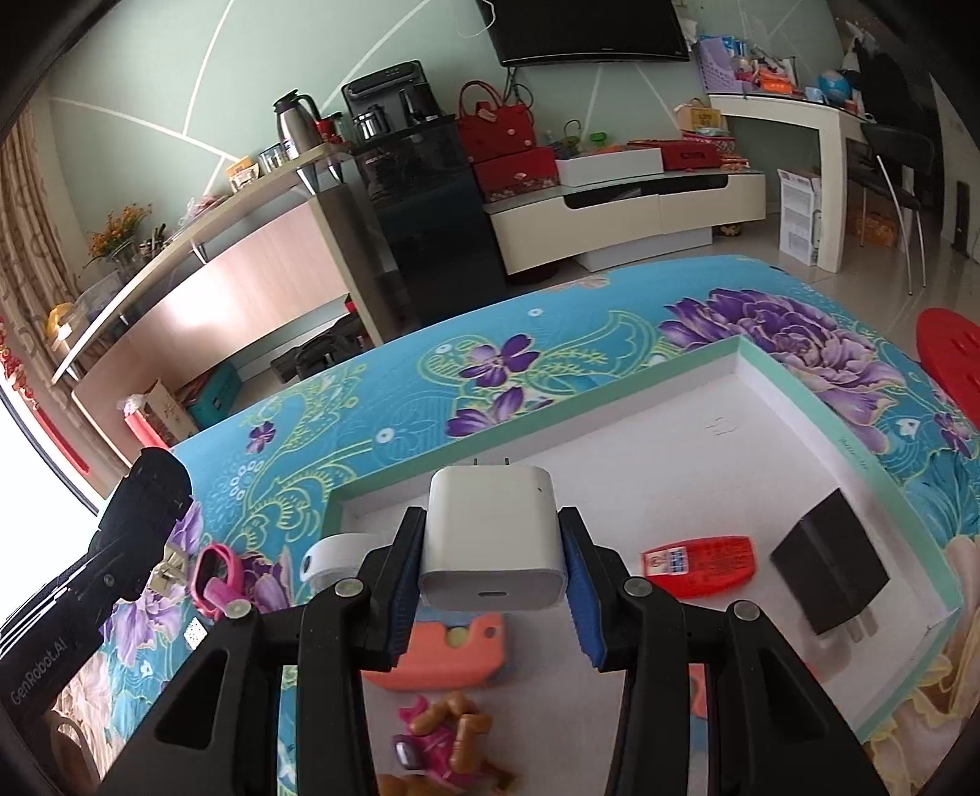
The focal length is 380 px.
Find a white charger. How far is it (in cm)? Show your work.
Pixel: (490, 539)
Opposite edges: (424, 540), (560, 537)
Span in pixels = sqrt((560 - 424)**2 + (540 - 537)**2) = 136 px
Physical span ~ 3.8 cm
Distance from the camera = focal length * physical span / span in pixels = 380 * 3.8 / 136 = 10.6 cm
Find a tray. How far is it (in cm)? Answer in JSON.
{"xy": [796, 392], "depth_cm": 16.4}
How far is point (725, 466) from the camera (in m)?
0.175
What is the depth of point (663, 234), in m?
1.197
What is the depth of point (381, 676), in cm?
13.1
